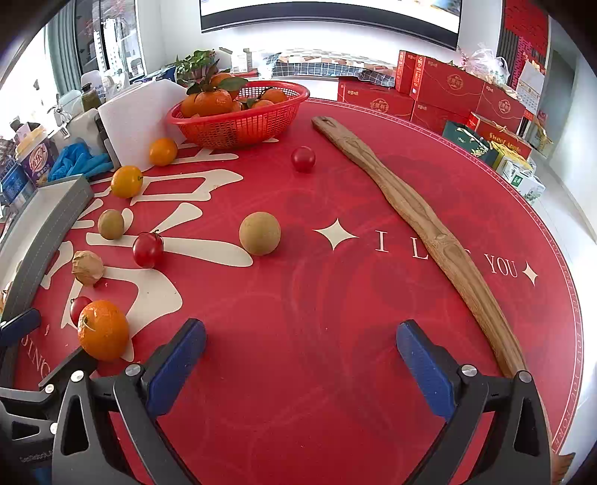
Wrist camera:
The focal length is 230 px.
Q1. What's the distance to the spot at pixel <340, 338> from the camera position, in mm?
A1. 111 millimetres

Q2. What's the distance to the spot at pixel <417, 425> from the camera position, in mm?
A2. 80 millimetres

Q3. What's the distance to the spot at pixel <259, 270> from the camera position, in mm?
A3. 135 millimetres

